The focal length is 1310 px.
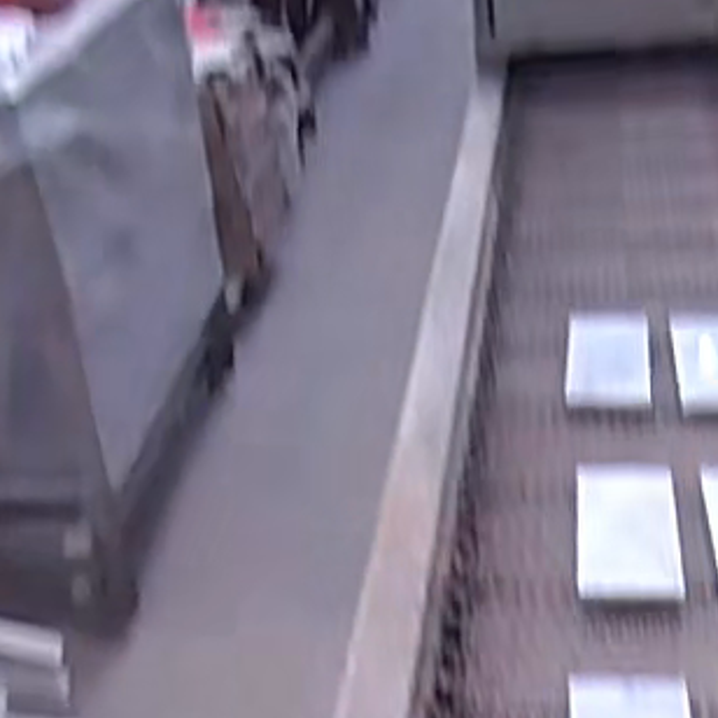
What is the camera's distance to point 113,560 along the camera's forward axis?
2.173 m

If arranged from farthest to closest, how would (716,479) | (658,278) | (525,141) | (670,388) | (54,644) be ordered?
1. (525,141)
2. (54,644)
3. (658,278)
4. (670,388)
5. (716,479)

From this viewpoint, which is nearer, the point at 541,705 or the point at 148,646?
the point at 541,705

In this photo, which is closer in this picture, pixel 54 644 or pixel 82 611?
pixel 54 644

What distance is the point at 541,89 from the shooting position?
215.3cm

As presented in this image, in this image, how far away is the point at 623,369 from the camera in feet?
4.148

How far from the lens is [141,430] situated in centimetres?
221.0

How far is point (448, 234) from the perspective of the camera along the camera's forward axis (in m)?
1.626

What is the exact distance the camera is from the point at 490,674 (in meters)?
0.896

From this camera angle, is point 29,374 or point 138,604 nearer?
point 29,374

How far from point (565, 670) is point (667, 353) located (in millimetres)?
482

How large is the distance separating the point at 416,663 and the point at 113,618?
137.1cm

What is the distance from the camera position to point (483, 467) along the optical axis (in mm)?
1138

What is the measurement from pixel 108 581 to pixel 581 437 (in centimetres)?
121.1

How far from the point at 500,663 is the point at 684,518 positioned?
224 millimetres

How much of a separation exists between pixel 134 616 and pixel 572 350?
3.848 feet

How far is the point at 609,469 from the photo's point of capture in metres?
1.089

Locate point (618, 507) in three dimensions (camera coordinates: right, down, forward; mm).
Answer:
(211, 120, 1049)

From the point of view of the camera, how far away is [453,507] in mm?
1082

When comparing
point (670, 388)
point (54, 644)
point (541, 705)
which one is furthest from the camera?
point (54, 644)

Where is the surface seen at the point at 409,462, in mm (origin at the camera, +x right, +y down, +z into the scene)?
(44, 91, 1149)

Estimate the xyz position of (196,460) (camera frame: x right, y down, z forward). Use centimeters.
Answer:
(-33.2, 21.0, 274.0)

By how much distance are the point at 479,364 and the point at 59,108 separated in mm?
900
